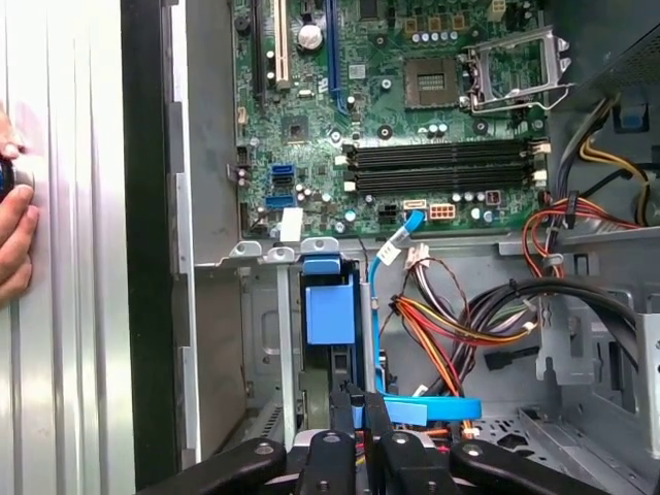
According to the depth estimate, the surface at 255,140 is 33.0 cm from the camera.
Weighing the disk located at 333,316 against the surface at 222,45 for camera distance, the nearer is the disk located at 333,316.
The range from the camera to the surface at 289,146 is 33.1 cm.
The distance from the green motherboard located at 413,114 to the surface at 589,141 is 13.1 cm.
